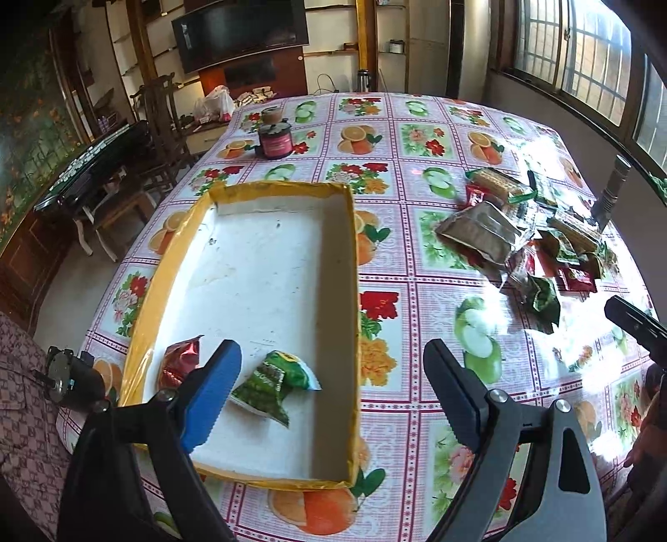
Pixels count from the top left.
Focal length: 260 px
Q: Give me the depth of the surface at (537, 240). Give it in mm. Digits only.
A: 265
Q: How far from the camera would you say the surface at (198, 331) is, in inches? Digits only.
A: 8.7
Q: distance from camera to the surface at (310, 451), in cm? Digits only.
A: 15.4
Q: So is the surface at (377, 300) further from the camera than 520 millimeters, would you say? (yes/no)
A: no
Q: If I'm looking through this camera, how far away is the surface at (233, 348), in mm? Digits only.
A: 105
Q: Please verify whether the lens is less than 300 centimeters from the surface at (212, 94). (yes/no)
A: yes
